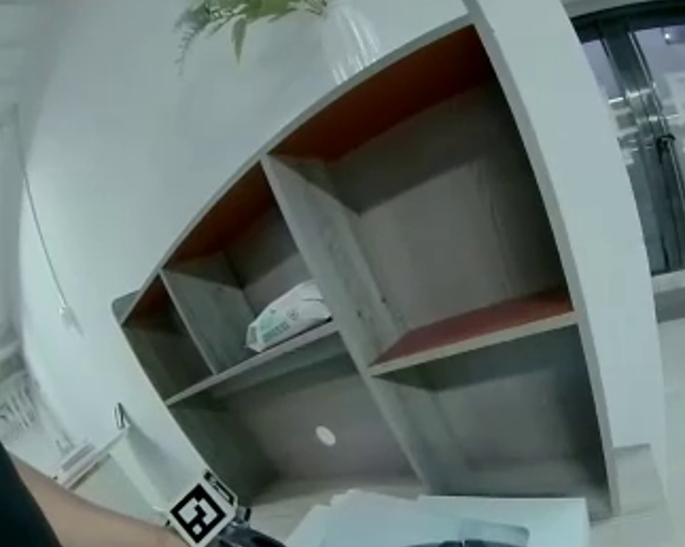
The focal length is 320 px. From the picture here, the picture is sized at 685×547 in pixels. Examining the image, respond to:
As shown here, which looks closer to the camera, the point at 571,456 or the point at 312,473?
the point at 571,456

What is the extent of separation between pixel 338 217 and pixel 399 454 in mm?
444

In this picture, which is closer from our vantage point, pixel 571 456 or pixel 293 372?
pixel 571 456

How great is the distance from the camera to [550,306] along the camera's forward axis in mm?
274

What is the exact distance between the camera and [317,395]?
0.638 metres

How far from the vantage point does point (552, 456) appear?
366 millimetres

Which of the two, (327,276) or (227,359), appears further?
(227,359)

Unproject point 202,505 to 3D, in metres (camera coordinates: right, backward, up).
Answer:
(-0.186, -0.322, -0.249)

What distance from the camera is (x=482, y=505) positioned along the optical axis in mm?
301

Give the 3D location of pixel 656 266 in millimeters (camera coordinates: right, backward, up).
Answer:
(2646, -1999, 291)

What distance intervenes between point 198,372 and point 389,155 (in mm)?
710

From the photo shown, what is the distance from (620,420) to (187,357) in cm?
96.0

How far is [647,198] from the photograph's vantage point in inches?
78.32

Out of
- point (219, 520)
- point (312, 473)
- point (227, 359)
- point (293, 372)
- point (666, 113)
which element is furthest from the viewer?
point (666, 113)

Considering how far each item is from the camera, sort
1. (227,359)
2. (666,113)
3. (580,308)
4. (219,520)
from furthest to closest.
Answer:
(666,113) → (227,359) → (219,520) → (580,308)

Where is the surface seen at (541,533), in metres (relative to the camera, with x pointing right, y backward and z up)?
(0.195, -0.214, -0.267)

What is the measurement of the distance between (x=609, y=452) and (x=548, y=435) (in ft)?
0.514

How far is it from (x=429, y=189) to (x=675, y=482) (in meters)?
1.434

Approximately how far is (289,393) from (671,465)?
1.508 metres

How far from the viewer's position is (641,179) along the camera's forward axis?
2009 mm

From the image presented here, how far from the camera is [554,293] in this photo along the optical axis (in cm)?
31.1

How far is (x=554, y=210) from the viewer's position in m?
0.232

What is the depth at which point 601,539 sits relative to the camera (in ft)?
0.648
